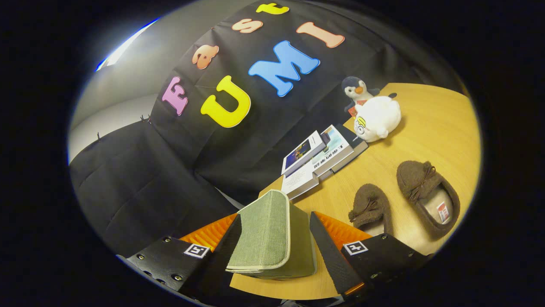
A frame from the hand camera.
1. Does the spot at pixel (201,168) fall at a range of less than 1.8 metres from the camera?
Yes.
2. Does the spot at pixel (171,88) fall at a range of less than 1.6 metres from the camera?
Yes.
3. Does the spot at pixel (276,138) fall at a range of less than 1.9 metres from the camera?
Yes.
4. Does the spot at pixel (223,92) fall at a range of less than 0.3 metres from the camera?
No.
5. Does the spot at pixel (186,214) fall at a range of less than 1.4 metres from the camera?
Yes.
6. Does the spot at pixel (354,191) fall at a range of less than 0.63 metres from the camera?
Yes.
